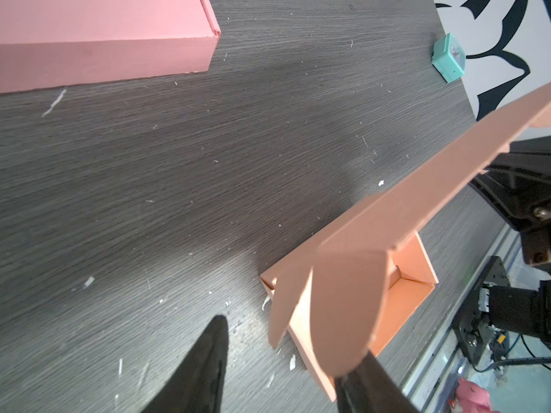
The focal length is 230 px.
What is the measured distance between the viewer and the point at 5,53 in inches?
4.84

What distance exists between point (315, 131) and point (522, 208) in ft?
0.614

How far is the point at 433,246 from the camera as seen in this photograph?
0.353m

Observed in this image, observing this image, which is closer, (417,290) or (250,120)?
(250,120)

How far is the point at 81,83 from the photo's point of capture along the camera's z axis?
0.536 ft

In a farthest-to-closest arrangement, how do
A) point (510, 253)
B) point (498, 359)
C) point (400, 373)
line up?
1. point (510, 253)
2. point (498, 359)
3. point (400, 373)

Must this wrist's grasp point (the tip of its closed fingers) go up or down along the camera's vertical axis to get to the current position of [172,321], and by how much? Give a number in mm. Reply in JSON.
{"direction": "down", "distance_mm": 34}

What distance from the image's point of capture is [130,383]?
0.161m

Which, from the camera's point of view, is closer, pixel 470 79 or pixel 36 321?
pixel 36 321

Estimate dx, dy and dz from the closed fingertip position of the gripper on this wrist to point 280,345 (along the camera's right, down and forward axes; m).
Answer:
(0.005, 0.071, 0.121)

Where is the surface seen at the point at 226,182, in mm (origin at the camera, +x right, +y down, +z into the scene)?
(-44, -21, 209)

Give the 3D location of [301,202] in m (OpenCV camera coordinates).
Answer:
(0.029, -0.004, 0.247)

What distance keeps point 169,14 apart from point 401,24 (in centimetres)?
41.5

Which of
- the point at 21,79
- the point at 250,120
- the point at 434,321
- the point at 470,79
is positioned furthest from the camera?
the point at 470,79

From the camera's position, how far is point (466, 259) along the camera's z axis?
395mm

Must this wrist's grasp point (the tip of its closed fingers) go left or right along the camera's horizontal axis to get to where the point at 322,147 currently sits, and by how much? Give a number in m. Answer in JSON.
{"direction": "right", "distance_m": 0.056}

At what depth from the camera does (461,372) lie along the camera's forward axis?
33.9 centimetres

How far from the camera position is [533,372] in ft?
1.469

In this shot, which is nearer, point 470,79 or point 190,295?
point 190,295

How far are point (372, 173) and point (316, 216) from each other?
112 millimetres

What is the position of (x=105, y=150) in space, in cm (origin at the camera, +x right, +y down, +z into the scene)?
(-12.4, -3.9, 16.8)

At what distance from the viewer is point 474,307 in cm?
37.0

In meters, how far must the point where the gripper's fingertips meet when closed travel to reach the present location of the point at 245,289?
0.115

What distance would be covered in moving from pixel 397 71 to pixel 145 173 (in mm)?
401

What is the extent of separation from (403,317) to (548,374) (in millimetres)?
529

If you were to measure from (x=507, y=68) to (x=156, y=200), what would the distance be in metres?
0.704

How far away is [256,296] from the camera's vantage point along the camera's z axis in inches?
8.29
